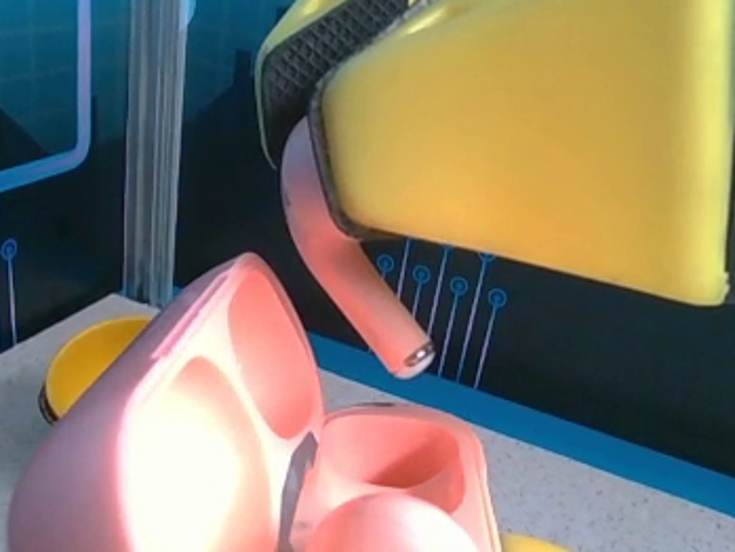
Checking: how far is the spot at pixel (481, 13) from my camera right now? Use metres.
About 0.072 m.
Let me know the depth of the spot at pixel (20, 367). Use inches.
About 27.2 in.
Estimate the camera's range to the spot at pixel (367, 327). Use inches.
About 3.8 in.
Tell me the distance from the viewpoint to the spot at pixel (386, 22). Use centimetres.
About 9.9 cm.
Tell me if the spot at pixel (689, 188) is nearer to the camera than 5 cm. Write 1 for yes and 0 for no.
0
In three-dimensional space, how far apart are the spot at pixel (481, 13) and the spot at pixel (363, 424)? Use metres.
About 0.046 m.
